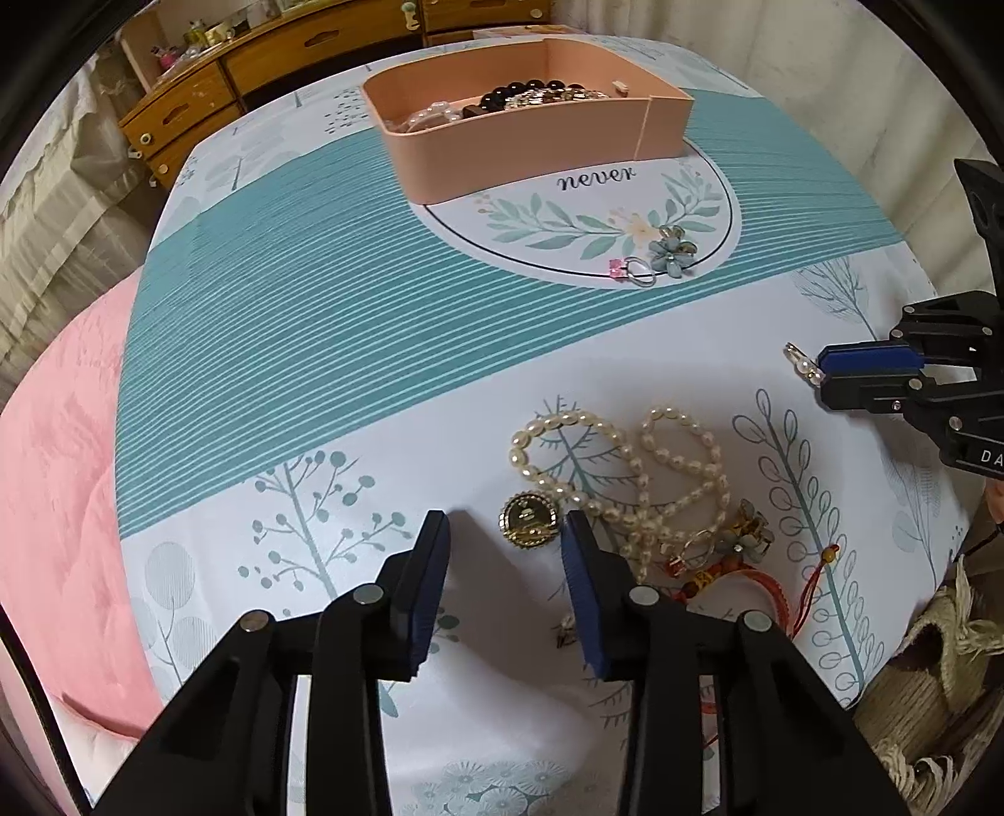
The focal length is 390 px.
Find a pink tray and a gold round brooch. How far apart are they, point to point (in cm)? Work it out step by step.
Pink tray: pixel (534, 151), depth ~ 16.4 cm
Gold round brooch: pixel (529, 521), depth ~ 12.9 cm
Offset in the image plane ~ 17.6 cm
Depth offset = 16.4 - 12.9 = 3.5 cm
Total distance = sqrt(offset in the image plane**2 + depth offset**2) = sqrt(17.6**2 + 3.5**2) = 17.9 cm
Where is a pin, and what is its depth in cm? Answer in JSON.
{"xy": [801, 361], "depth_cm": 14.0}
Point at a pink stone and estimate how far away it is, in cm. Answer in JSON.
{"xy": [634, 272], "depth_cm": 16.0}
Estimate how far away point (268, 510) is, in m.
0.133
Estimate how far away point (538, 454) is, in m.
0.137
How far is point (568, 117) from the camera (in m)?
0.147
